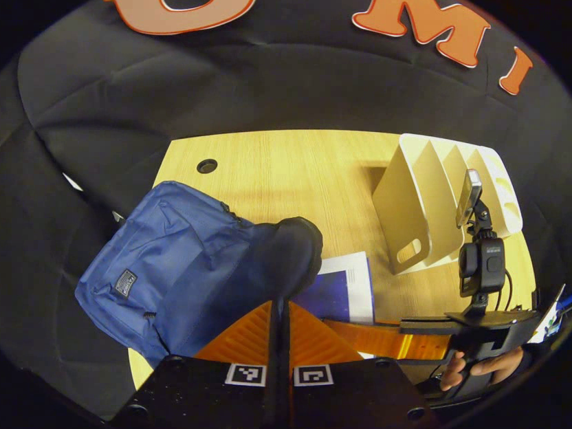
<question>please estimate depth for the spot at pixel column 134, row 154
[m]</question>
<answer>0.561 meters</answer>
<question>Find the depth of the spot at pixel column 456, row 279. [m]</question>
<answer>0.387 meters</answer>
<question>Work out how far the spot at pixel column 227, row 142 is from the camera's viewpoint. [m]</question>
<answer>0.632 meters</answer>
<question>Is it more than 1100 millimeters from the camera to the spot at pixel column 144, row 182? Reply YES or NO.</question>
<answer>NO</answer>
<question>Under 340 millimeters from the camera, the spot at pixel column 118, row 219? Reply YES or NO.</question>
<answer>NO</answer>
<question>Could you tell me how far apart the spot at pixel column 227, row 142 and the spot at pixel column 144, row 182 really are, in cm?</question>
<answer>35.2 centimeters</answer>
